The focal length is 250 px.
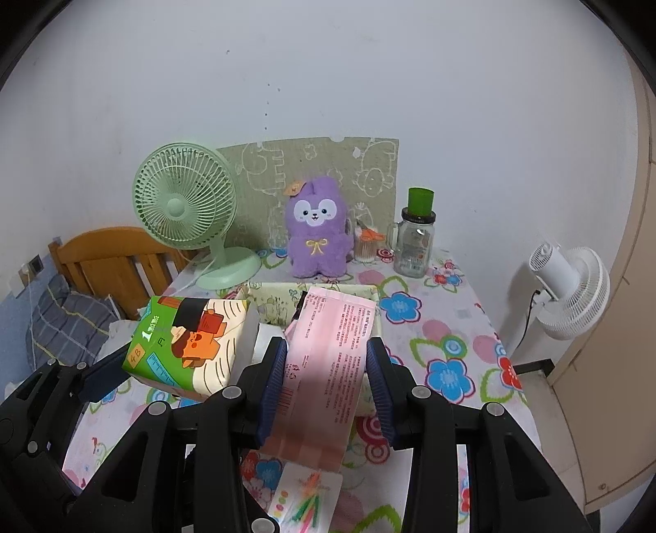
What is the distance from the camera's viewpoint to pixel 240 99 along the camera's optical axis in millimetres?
455

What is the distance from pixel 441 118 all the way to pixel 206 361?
0.63m

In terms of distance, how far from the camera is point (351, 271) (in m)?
0.57

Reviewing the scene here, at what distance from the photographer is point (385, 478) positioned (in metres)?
0.22

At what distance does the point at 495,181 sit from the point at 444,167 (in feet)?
0.53

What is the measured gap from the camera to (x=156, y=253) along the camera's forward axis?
672 millimetres

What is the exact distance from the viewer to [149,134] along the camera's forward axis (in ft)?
1.59

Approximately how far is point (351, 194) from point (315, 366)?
21.12 inches

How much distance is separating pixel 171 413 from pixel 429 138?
63.9cm

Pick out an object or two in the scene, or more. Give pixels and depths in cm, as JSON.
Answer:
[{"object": "purple plush", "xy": [318, 230], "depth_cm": 51.7}, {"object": "patterned fabric box", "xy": [279, 304], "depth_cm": 37.8}, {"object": "table", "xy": [459, 345], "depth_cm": 37.2}, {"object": "green desk fan", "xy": [187, 205], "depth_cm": 37.8}]

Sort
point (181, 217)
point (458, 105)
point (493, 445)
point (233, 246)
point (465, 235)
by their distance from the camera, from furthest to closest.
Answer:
point (233, 246) → point (465, 235) → point (458, 105) → point (181, 217) → point (493, 445)

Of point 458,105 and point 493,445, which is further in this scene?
point 458,105

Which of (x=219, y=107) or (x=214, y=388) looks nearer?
(x=214, y=388)

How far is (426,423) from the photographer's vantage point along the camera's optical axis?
0.200 feet

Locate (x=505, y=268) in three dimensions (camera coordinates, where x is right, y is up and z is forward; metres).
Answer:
(0.571, 0.040, 0.659)

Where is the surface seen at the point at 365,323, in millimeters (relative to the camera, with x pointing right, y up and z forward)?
(21, -23, 132)

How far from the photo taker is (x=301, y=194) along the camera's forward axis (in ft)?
1.76

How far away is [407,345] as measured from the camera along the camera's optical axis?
383 mm
